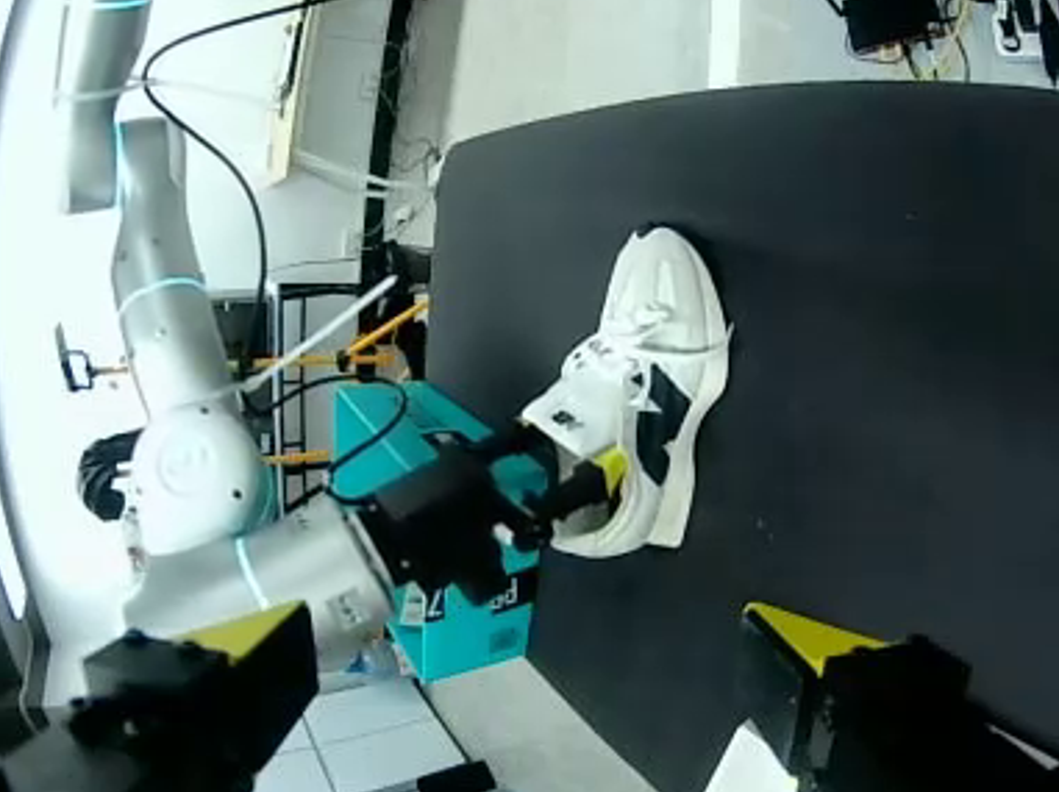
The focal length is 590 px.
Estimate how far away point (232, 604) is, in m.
0.318
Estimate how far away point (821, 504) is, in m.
0.389
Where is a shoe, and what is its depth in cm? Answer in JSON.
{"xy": [632, 396], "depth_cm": 46.0}
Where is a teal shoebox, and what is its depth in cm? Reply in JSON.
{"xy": [446, 632], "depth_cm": 67.9}
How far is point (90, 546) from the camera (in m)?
2.847
